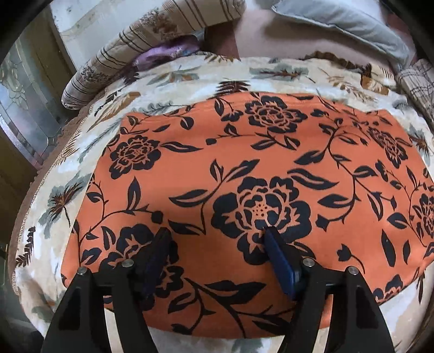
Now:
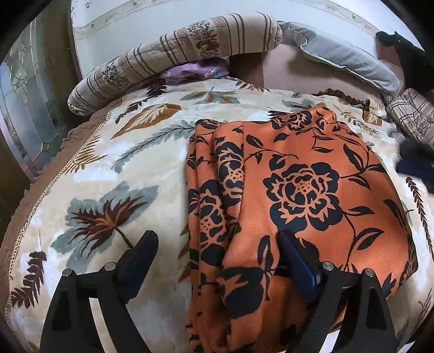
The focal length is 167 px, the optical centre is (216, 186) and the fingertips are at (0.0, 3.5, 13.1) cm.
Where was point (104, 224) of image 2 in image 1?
[60, 204]
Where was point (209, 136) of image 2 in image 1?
[131, 127]
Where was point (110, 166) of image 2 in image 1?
[77, 158]
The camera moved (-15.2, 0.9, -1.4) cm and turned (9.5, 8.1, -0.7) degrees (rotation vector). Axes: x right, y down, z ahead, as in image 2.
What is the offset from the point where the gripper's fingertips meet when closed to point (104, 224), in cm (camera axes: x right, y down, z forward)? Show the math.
In image 1: (60, 204)
Lens distortion: too large to triangulate
Depth ≈ 15.0 cm
Right of the camera ≈ -12.3 cm
Down from the camera ≈ 4.2 cm
Offset = (right, down, depth) − fingertips = (-12.3, 4.2, 15.0) − (0.0, 3.5, 13.1) = (-12.3, 0.7, 1.9) cm
Would the fingertips close on that exact spot? no
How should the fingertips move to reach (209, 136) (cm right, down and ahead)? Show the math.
In image 1: (131, 127)
Lens distortion: too large to triangulate
Depth ≈ 20.2 cm
Right of the camera ≈ -0.9 cm
Down from the camera ≈ -6.3 cm
Offset = (right, down, depth) − fingertips = (-0.9, -6.3, 20.2) − (0.0, 3.5, 13.1) = (-0.9, -9.8, 7.1) cm
Would the fingertips close on that exact spot? no
